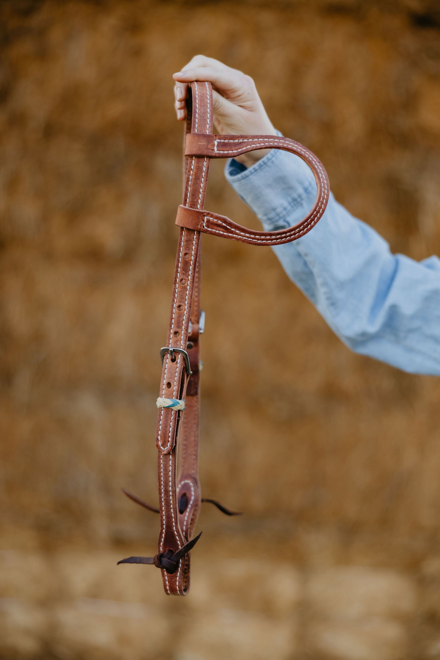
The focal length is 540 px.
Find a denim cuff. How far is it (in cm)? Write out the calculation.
Position in the image: (274, 187)
Endpoints: (225, 167), (312, 204)
Size in pixels = √((312 − 225)² + (204 − 167)²) = 95 px
Real size ≈ 9.5 cm
Depth = focal length × real size ÷ size in pixels = 540 × 9.5 ÷ 95 = 54.0 cm
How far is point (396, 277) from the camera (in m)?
0.584
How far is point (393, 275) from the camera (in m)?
0.596
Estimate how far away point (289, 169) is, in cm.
53.4
